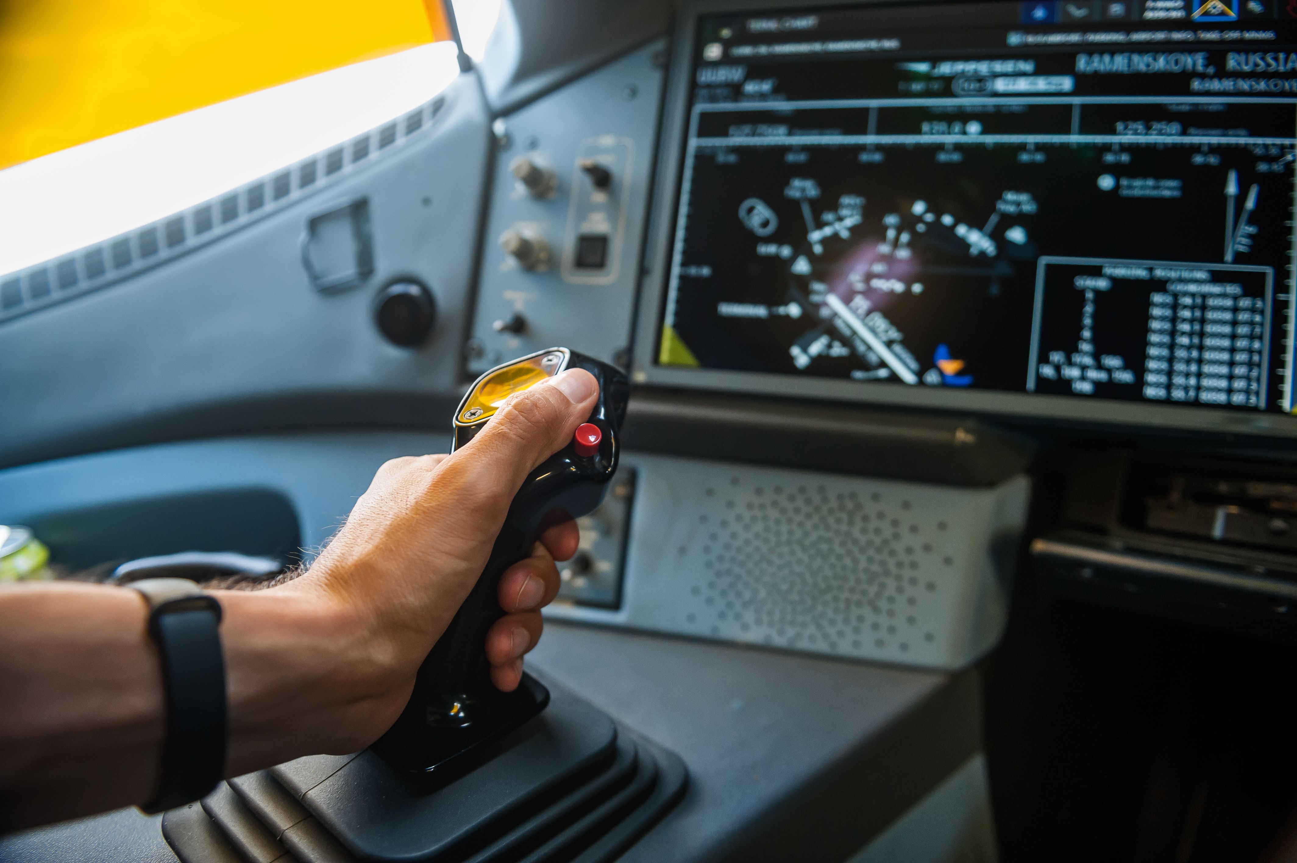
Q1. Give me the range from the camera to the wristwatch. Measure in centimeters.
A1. ~25.6 centimetres.

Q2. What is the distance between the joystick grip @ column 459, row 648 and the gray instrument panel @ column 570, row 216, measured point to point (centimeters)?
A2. ~32.0 centimetres.

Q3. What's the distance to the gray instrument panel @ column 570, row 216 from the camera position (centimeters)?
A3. ~57.3 centimetres.

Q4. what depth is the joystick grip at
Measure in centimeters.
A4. ~34.0 centimetres.

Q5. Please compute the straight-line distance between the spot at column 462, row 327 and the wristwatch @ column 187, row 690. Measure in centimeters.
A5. ~35.4 centimetres.

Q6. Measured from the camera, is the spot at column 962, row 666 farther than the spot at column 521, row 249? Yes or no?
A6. No.

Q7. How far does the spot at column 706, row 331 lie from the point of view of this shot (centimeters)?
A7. ~53.1 centimetres.

